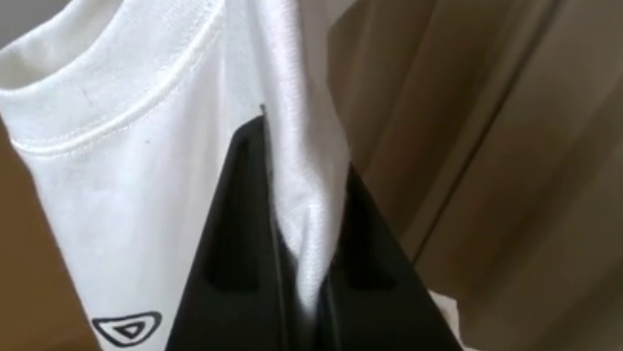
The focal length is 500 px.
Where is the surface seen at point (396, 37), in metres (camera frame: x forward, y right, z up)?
(1.077, 0.178, 0.294)

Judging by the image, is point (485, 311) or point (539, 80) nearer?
point (539, 80)

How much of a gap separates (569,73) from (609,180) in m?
0.189

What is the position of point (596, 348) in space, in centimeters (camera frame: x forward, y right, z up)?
(106.5, 55.9, -34.3)

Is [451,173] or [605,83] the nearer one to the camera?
[605,83]

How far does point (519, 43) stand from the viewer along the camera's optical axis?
0.860 meters

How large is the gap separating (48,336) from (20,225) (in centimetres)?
33.7

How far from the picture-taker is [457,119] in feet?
3.438

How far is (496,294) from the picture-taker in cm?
122.3

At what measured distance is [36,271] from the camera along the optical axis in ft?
3.901

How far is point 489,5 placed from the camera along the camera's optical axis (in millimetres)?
861

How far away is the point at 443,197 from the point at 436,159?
103 millimetres

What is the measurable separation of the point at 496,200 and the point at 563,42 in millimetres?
378

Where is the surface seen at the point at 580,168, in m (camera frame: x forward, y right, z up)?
(0.888, 0.447, 0.013)

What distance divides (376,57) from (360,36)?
61 mm

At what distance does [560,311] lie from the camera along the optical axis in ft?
3.572

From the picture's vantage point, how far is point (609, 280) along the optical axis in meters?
0.956

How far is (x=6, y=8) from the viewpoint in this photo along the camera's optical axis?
1462 mm

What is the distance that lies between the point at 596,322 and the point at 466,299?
0.328m

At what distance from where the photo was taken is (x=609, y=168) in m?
0.847
